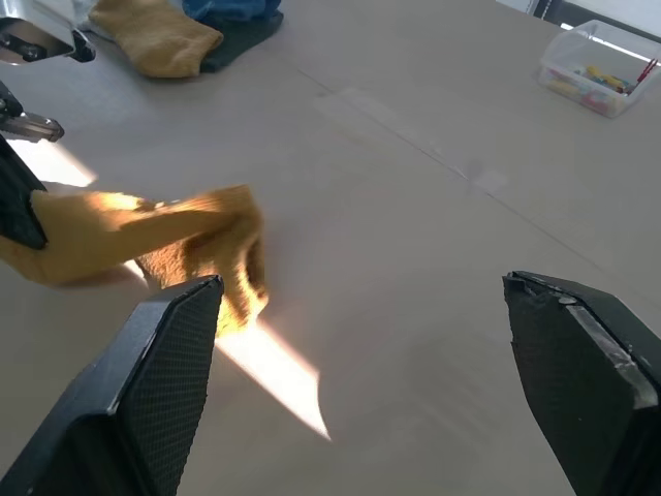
The z-distance from the camera to the surface at (238, 275) is 212 millimetres.
The z-distance from the camera to the surface at (493, 195) is 307 millimetres.
The z-distance from the camera to the surface at (576, 86) is 404 millimetres.
The z-distance from the camera to the surface at (593, 259) is 271 millimetres.
The z-distance from the camera to the surface at (49, 124) is 249 millimetres.
The z-distance from the camera to the surface at (352, 161) is 319 millimetres.
